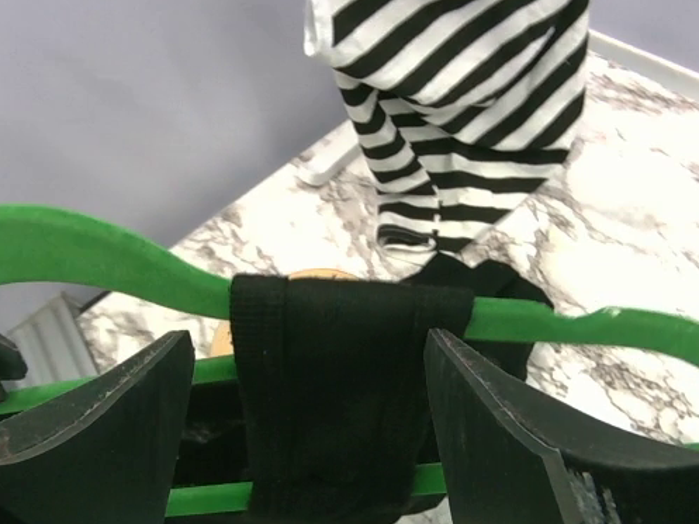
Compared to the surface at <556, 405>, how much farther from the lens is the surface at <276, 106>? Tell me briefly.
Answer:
It's 596 millimetres farther away.
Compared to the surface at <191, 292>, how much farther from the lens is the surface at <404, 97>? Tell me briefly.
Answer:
It's 336 millimetres farther away.
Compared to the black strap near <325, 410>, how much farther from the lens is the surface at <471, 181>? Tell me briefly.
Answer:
It's 435 millimetres farther away.
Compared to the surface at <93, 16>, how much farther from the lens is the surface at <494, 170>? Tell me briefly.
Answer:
It's 102 millimetres farther away.
